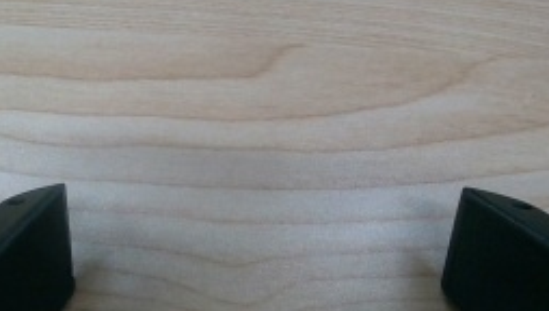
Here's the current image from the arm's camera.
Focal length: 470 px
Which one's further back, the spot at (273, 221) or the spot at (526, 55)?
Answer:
The spot at (526, 55).
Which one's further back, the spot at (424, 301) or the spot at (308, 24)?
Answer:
The spot at (308, 24).
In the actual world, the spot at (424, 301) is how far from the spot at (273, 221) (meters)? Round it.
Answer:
About 0.04m.
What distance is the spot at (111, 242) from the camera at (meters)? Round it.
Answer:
About 0.10m.
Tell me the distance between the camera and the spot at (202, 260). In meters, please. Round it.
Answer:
About 0.10m.
